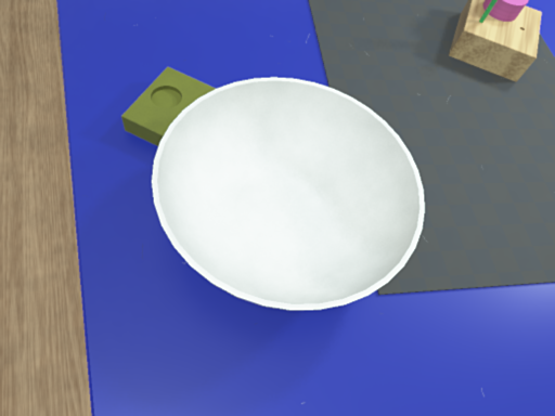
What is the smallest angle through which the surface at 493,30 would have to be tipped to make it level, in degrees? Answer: 0
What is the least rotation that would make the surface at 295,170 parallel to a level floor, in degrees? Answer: 5
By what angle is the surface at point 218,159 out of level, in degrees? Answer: 37
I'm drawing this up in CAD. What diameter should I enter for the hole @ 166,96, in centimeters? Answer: 2.4
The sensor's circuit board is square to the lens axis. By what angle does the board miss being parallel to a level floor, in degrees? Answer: 31
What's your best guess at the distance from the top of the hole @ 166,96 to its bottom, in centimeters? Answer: 0.4
